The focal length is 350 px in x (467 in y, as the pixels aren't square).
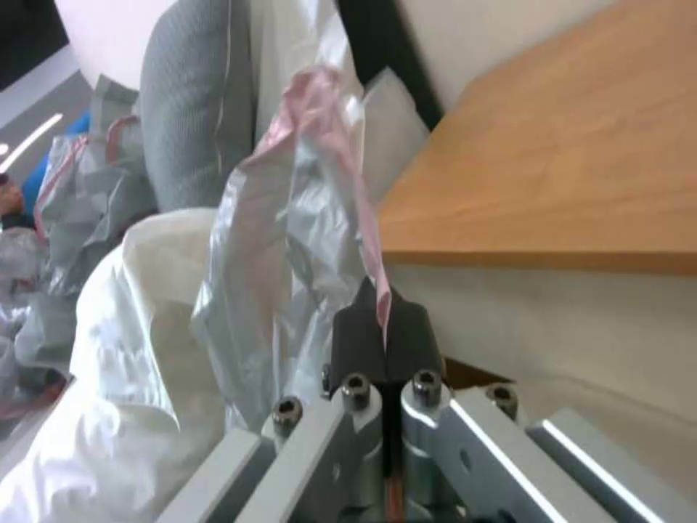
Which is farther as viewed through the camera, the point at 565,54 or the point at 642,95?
the point at 565,54

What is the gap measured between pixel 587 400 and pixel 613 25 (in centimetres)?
30.5

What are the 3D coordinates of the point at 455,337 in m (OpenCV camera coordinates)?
(0.131, 0.069, 0.434)

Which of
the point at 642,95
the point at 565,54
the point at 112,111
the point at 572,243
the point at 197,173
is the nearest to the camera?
the point at 572,243

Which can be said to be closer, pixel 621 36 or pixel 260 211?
pixel 260 211

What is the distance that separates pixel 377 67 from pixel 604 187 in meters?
0.502

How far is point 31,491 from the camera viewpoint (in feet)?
1.245

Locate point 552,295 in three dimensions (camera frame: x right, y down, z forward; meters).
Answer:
(0.163, 0.019, 0.282)

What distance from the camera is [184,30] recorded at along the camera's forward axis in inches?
22.03

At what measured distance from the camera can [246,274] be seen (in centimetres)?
16.9

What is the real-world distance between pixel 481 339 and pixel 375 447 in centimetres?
33.2

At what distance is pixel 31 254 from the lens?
2.355 feet

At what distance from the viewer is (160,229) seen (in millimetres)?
349

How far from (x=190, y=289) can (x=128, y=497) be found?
19.3 cm

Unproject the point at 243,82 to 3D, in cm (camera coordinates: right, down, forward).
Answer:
(-17.7, -22.8, 59.3)

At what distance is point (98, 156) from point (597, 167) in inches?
36.51

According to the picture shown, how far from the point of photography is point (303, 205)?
0.522 feet

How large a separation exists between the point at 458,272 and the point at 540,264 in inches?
4.47

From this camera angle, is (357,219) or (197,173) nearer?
(357,219)

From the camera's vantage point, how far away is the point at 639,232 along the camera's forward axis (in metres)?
0.198

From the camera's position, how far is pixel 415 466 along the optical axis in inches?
3.78

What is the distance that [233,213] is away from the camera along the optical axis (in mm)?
166

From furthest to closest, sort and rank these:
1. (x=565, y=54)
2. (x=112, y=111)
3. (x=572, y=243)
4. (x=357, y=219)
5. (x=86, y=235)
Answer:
(x=112, y=111)
(x=86, y=235)
(x=565, y=54)
(x=572, y=243)
(x=357, y=219)
